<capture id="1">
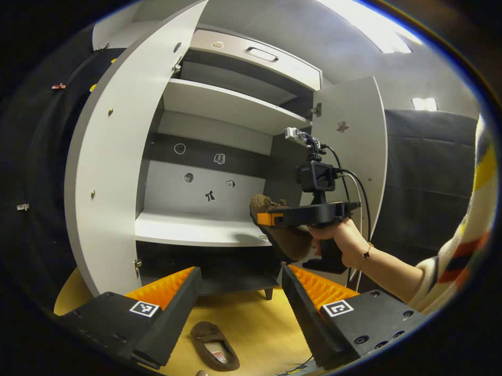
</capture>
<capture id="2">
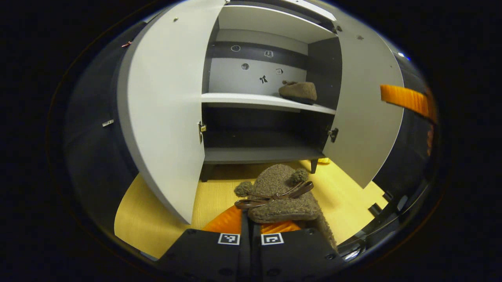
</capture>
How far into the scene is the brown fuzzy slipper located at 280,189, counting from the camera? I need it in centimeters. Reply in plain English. 12.0 centimetres, roughly.
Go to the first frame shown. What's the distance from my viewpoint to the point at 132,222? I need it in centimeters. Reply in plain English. 29.6 centimetres, roughly.
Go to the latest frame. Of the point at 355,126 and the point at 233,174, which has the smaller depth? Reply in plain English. The point at 355,126 is nearer.
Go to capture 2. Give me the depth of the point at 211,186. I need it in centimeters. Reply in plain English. Roughly 40.4 centimetres.
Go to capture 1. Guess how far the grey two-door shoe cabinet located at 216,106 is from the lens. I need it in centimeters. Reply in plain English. 51.2 centimetres or so.
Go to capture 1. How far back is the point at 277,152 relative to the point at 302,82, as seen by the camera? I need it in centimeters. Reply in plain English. Looks like 22.0 centimetres.
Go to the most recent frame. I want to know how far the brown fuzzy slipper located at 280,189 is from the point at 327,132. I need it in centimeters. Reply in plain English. Somewhere around 42.9 centimetres.
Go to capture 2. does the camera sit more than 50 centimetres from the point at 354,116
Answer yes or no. No.
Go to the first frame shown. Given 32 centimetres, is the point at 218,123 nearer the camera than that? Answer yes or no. No.
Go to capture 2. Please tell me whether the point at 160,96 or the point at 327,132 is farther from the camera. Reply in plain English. The point at 327,132 is farther.
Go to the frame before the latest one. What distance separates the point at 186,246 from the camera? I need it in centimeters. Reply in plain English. Looks like 64.0 centimetres.
